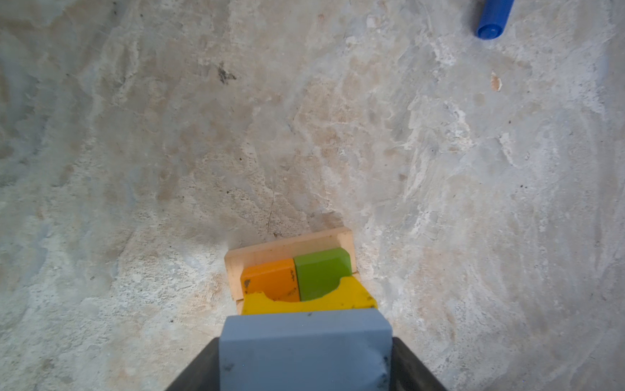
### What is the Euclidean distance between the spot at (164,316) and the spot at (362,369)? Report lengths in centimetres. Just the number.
12.2

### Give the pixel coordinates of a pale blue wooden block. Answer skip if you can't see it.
(304,366)

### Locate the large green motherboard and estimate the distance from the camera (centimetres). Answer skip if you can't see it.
skip

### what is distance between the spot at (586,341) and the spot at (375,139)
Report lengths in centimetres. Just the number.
24.2

